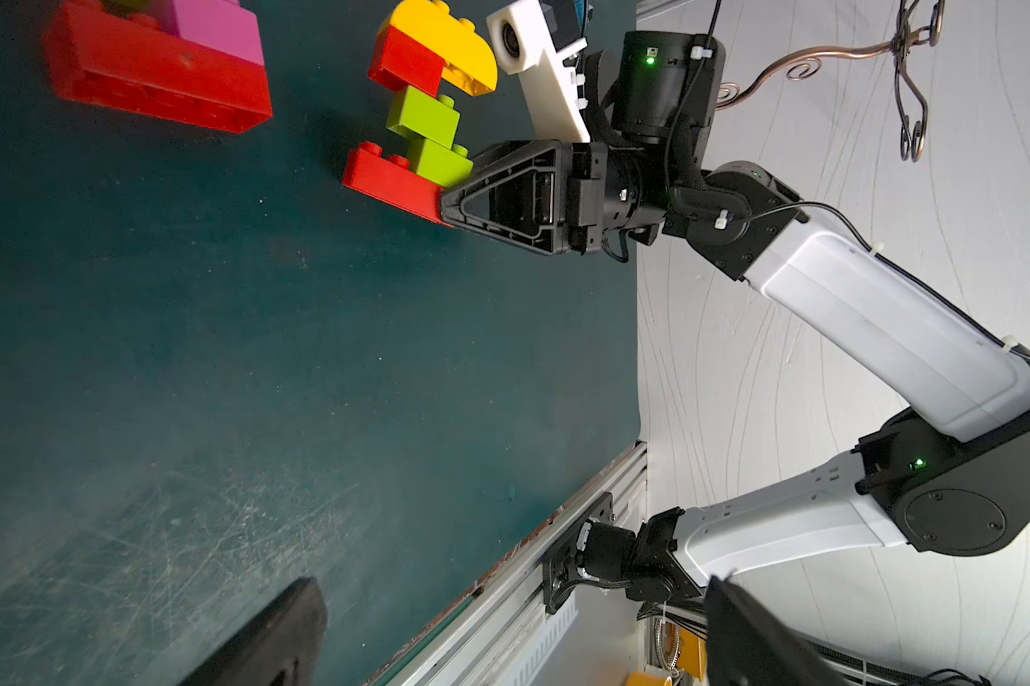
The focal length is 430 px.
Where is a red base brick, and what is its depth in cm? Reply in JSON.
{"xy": [388, 178], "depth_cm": 22.5}
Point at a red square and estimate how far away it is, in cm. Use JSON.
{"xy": [408, 60], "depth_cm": 21.2}
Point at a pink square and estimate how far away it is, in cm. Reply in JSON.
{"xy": [212, 26], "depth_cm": 16.2}
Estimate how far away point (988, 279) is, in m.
0.543
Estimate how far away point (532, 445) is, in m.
0.442
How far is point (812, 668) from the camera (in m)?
0.067
